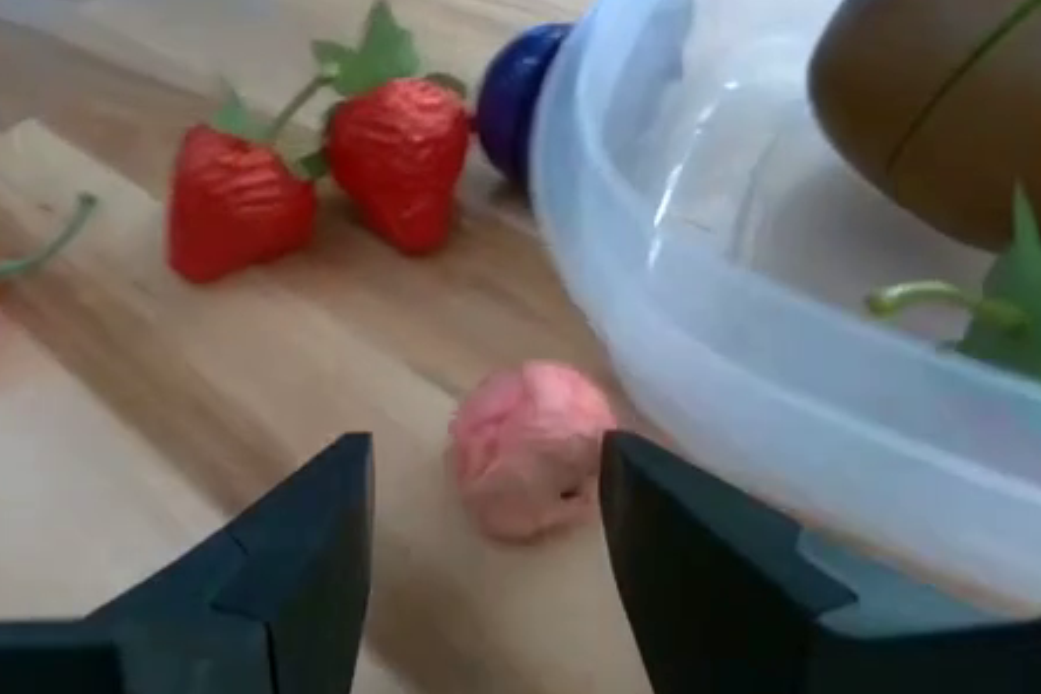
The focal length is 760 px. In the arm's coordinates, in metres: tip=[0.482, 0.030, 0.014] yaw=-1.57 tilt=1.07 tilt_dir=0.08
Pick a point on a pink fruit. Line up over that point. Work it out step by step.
Pink fruit: pixel (528, 448)
Going straight down, the gripper lands at: (503, 490)
Offset right in the image ≈ 0.005 m
Offset up in the image ≈ 0.005 m
Image right, in the arm's axes = (cos(yaw), sin(yaw)) = (cos(-1.57), sin(-1.57)) = (0.001, -1.000)
Image up, in the arm's axes = (-sin(yaw), cos(yaw)) = (1.000, 0.001)
Move = offset right × image right + offset up × image up = 0.005 × (0.001, -1.000) + 0.005 × (1.000, 0.001) = (0.005, -0.005) m
Target = tip + move = (0.482, 0.030) + (0.005, -0.005) = (0.487, 0.025) m
Length of the move = √(0.005² + (-0.005)²) = 0.007 m
Lined up already (within 0.02 m)? 0.007 < 0.02, so yes
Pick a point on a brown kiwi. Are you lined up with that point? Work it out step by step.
Brown kiwi: pixel (974, 73)
Going straight down, the gripper lands at: (503, 490)
Offset right in the image ≈ 0.080 m
Offset up in the image ≈ 0.053 m
Image right, in the arm's axes = (cos(yaw), sin(yaw)) = (cos(-1.57), sin(-1.57)) = (0.001, -1.000)
Image up, in the arm's axes = (-sin(yaw), cos(yaw)) = (1.000, 0.001)
Move = offset right × image right + offset up × image up = 0.080 × (0.001, -1.000) + 0.053 × (1.000, 0.001) = (0.053, -0.080) m
Target = tip + move = (0.482, 0.030) + (0.053, -0.080) = (0.535, -0.050) m
Length of the move = √(0.053² + (-0.080)²) = 0.096 m
Lined up (within 0.02 m)? 0.096 ≥ 0.02, so no
